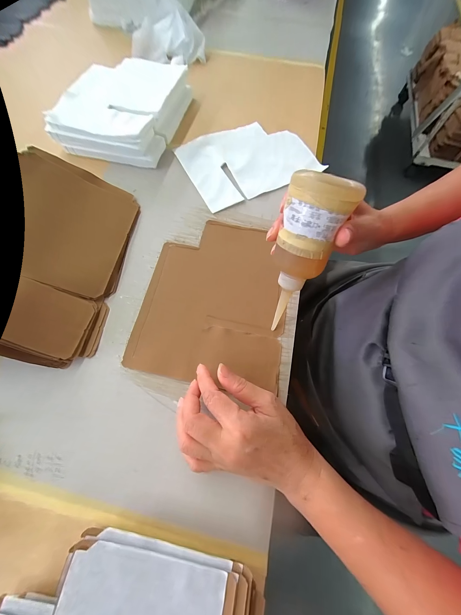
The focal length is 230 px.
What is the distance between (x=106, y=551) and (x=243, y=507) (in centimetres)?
12.8

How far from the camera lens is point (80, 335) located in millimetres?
293

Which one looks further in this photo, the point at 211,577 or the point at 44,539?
the point at 44,539

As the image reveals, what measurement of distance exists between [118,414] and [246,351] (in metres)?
0.167

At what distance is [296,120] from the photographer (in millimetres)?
730

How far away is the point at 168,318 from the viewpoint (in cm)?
30.8

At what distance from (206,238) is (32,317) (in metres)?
0.244

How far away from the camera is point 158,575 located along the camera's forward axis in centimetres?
19.8

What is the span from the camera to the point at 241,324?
0.313m

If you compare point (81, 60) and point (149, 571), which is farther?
point (81, 60)

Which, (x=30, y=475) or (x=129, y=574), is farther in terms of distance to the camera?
(x=30, y=475)

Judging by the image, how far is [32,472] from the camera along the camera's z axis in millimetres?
244

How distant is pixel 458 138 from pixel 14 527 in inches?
75.43

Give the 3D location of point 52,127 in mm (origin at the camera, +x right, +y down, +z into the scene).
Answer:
(-298, -300, 390)

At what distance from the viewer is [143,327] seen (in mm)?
306

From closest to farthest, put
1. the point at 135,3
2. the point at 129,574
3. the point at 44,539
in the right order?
the point at 129,574 < the point at 44,539 < the point at 135,3

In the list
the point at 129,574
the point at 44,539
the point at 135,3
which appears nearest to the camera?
the point at 129,574

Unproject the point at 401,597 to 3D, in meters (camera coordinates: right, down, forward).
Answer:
(0.131, 0.222, 0.179)

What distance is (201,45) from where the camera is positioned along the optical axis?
0.536m

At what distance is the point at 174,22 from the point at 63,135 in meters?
0.383

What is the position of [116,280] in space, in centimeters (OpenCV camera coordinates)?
(-16.1, -3.8, 33.1)

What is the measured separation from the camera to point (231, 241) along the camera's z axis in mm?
359

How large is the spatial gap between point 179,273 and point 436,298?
289mm
